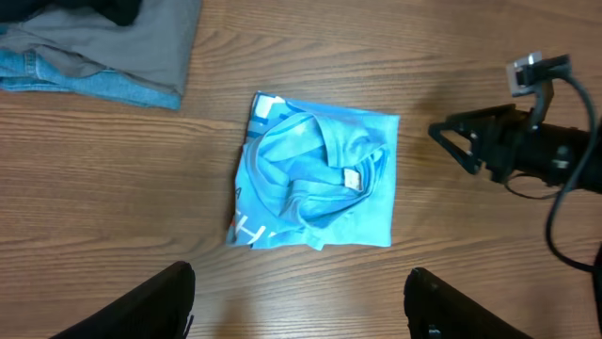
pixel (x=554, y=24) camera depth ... 51 cm.
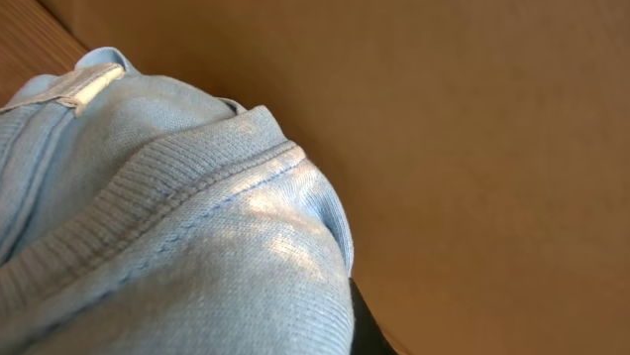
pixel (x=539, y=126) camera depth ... 18 cm.
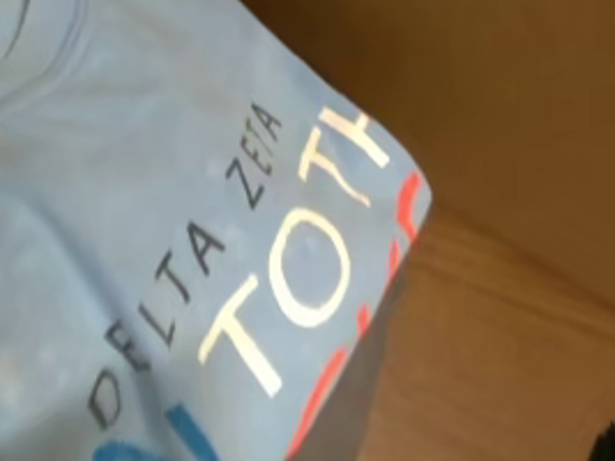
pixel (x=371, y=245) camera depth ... 27 cm.
